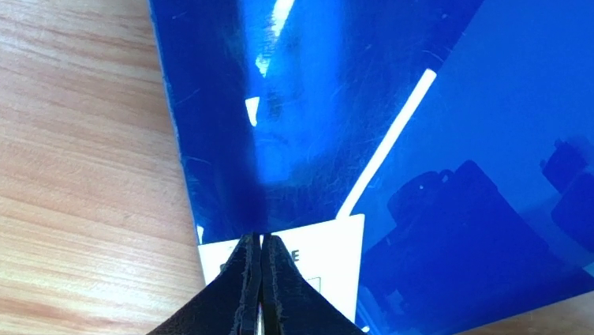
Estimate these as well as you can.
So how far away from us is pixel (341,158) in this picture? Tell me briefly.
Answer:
Estimated at 16.4 centimeters.
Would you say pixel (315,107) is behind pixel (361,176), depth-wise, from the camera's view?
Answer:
nope
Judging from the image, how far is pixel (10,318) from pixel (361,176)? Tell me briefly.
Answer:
I'd say 13.6 centimeters.
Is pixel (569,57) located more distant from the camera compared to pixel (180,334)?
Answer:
yep
